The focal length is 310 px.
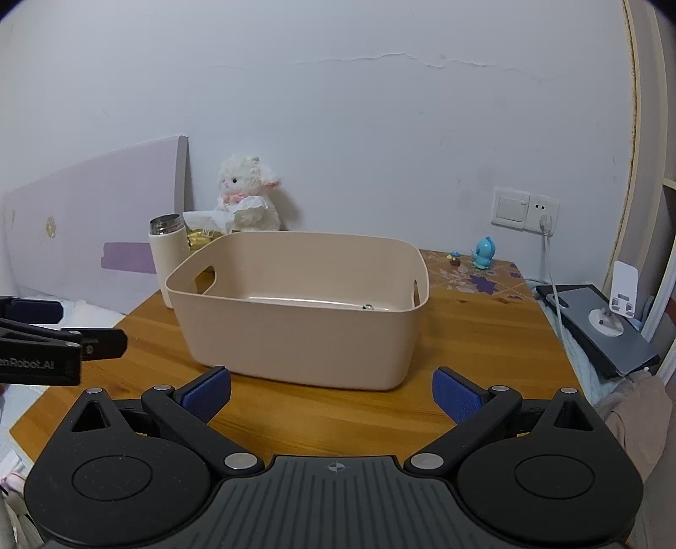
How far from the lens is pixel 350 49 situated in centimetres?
54.4

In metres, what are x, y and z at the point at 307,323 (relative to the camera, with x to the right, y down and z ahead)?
(-0.026, 0.025, 0.296)

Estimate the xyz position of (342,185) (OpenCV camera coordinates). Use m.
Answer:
(0.017, -0.264, 0.715)

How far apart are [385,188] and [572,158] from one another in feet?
1.538

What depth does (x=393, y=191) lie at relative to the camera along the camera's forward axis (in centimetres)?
69.1

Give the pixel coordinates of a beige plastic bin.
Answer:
(296, 342)

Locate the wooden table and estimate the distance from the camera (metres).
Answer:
(486, 338), 0.434 metres

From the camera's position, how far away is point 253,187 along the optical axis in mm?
665

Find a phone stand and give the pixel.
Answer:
(609, 325)

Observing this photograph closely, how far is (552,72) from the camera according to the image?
43.8cm

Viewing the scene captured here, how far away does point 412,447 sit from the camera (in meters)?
0.283

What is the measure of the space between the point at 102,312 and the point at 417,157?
1148 millimetres

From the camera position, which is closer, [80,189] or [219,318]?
[219,318]

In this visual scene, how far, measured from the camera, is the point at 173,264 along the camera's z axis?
0.481 meters

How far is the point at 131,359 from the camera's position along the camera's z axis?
1.269ft

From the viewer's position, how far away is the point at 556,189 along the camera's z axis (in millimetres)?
572

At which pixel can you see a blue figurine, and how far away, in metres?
(484, 253), 0.622 metres

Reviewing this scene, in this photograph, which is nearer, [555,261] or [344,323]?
[344,323]

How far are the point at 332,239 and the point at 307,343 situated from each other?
0.205 m

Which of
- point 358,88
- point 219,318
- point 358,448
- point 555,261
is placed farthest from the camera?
point 555,261

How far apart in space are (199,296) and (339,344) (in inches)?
5.98
